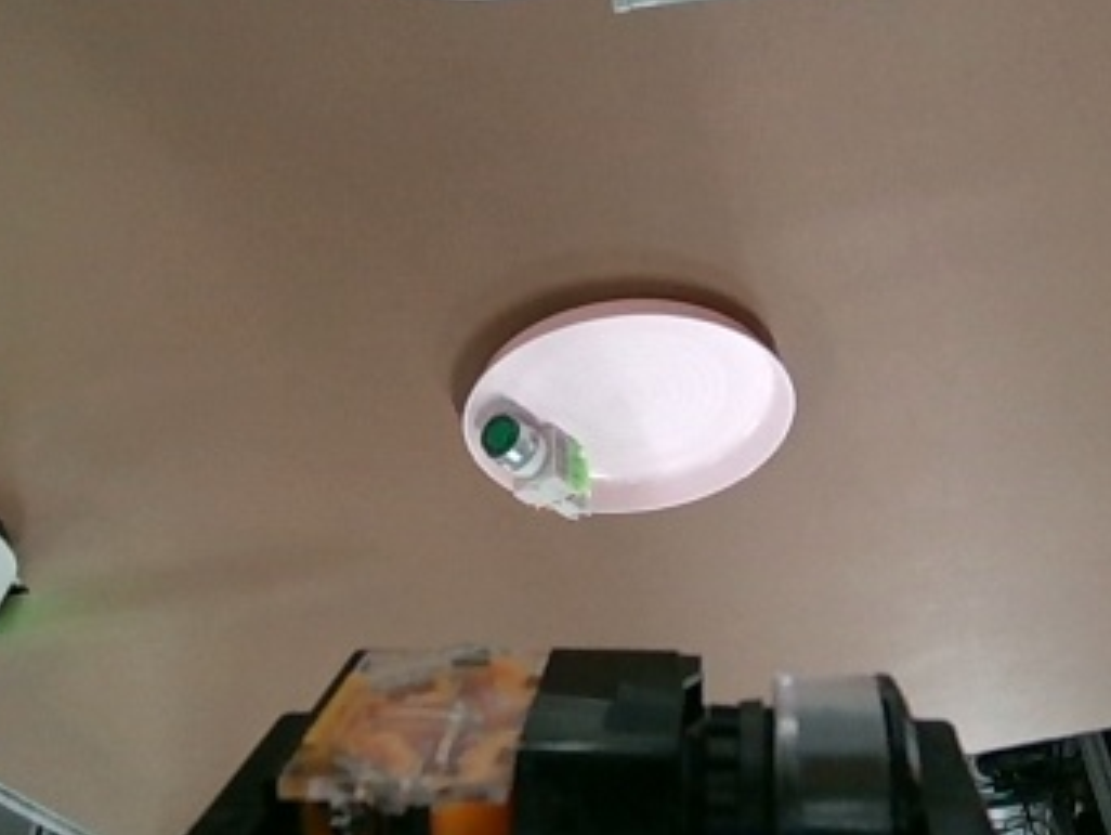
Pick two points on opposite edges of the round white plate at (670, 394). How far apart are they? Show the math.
True size ≈ 18.2 cm
Edges: (466, 407), (794, 407)
Apparent size = 794 − 466 = 328 px
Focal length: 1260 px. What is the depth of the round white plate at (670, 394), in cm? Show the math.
Distance = focal length × true size / apparent size = 1260 × 18.2 / 328 = 69.9 cm
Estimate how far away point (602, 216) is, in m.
0.60
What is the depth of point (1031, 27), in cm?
54.2
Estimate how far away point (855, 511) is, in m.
0.84
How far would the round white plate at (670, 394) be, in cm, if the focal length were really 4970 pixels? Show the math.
Distance = focal length × true size / apparent size = 4970 × 18.2 / 328 = 275.8 cm
